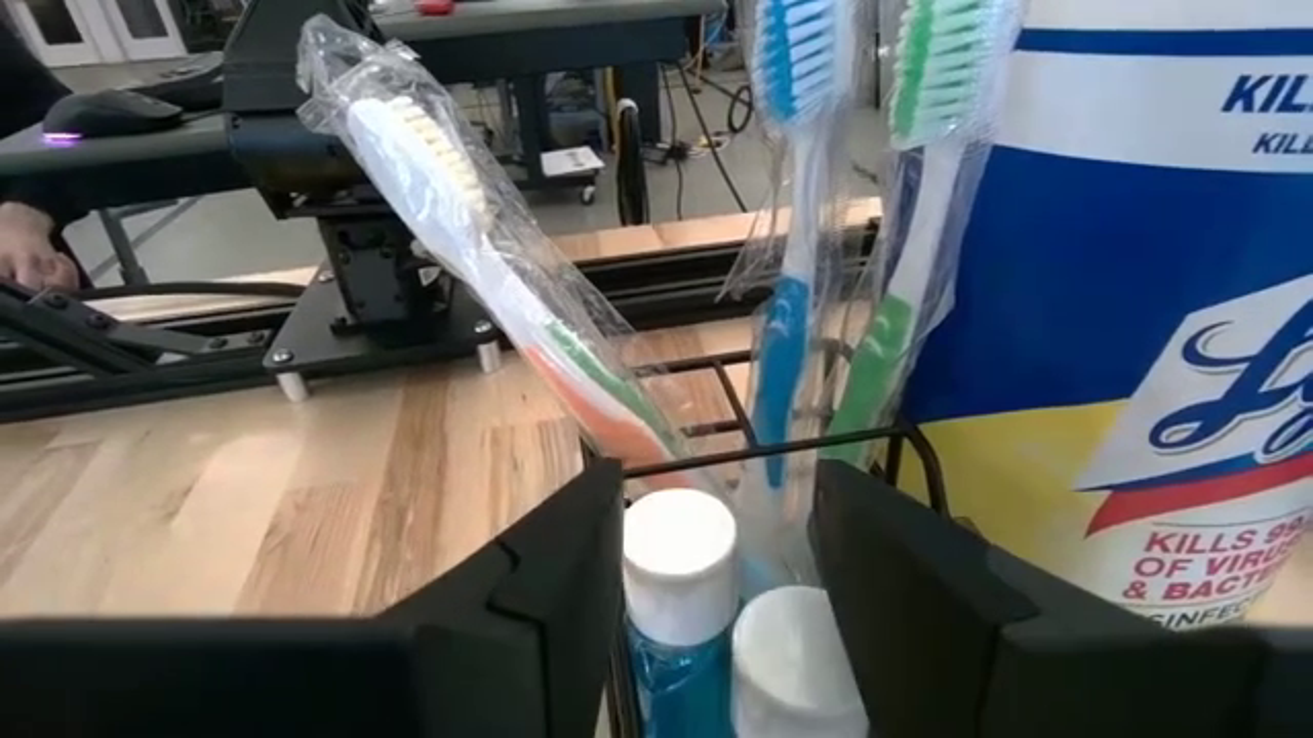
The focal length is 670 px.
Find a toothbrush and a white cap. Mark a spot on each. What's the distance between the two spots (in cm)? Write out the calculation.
Toothbrush: at (417, 162), depth ≈ 13.1 cm
White cap: at (682, 591), depth ≈ 10.8 cm
Offset across the image ≈ 9.3 cm
Depth offset = 13.1 − 10.8 = 2.3 cm
Straight-line distance = √(offset across the image² + depth offset²) = √(9.3² + 2.3²) = 9.6 cm
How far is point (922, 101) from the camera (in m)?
0.104
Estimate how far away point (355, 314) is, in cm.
37.5
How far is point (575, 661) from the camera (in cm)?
7.2
